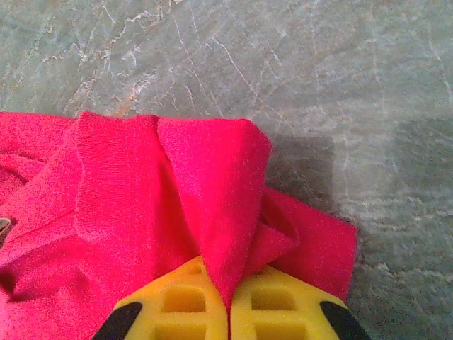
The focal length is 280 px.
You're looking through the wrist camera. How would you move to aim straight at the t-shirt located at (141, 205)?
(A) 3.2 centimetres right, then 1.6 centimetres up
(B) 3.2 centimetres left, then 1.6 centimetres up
B
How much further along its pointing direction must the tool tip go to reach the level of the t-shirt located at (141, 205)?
1.6 centimetres.
